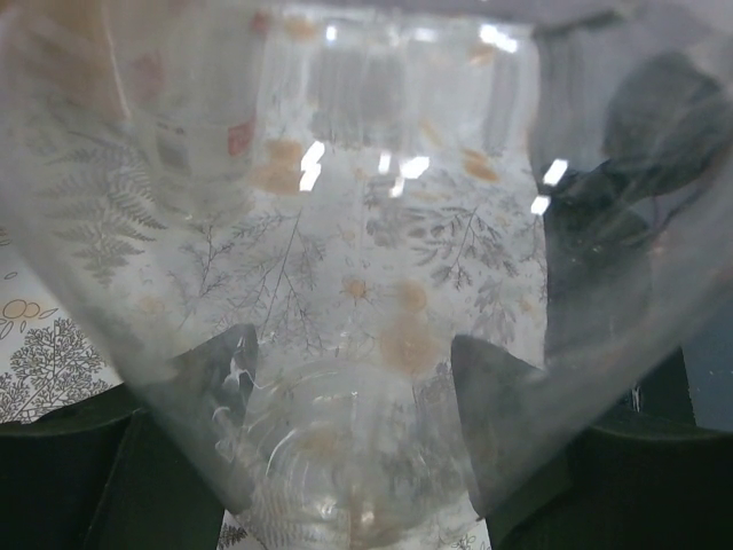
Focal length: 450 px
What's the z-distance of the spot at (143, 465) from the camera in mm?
79
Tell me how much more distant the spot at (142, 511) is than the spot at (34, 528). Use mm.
26
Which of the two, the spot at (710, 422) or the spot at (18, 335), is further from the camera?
spot at (710, 422)
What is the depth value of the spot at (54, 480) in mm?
57
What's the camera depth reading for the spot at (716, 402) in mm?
353
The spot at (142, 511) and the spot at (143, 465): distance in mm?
8
